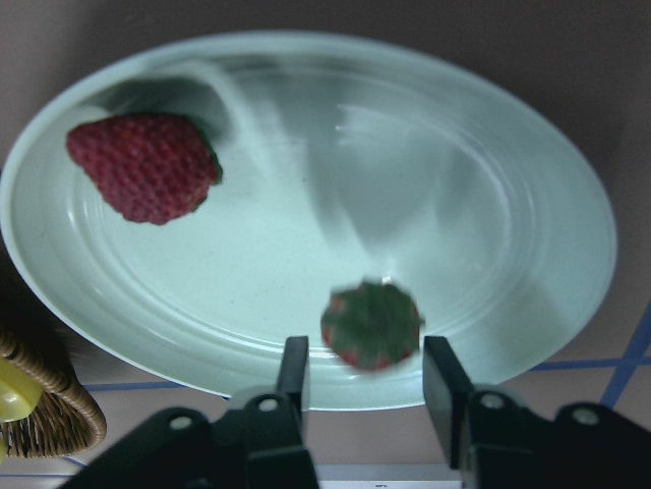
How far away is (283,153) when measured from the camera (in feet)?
0.461

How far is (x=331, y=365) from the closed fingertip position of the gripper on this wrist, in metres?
0.083

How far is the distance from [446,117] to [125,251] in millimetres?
127

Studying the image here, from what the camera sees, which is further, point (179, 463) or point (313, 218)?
point (313, 218)

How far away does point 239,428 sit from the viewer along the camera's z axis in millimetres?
101

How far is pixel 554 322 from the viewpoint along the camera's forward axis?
0.178 metres

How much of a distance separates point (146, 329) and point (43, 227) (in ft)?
0.233

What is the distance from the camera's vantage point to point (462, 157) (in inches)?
5.24

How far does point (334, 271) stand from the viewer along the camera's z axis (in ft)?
0.609

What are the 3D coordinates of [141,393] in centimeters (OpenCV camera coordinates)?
(-12.9, 10.1, 31.9)

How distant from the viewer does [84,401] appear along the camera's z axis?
0.749 ft

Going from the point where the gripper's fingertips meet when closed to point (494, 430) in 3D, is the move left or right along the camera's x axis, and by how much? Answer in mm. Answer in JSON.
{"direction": "right", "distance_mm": 21}

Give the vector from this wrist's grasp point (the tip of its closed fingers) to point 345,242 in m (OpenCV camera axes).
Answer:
(-0.007, -0.039, 0.013)

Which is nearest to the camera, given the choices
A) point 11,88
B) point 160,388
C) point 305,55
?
point 305,55

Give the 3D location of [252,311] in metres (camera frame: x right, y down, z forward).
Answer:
(-0.036, 0.030, 0.211)

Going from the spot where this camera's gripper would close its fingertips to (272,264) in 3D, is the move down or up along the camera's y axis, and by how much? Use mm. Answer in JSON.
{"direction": "up", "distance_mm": 31}

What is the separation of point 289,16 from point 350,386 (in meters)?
0.180

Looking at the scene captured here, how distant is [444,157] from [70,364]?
25.6 centimetres

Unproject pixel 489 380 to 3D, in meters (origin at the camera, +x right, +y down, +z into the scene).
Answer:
(0.068, 0.060, 0.208)

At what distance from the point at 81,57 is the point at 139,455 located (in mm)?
101

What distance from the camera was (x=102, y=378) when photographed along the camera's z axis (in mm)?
301

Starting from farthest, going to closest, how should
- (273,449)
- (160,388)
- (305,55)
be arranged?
(160,388) > (305,55) > (273,449)

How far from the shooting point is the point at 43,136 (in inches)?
4.69

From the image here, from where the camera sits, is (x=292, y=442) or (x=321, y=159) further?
(x=321, y=159)

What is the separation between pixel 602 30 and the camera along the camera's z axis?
11.3 centimetres

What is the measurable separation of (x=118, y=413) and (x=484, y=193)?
32.7cm

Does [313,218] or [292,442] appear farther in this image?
[313,218]
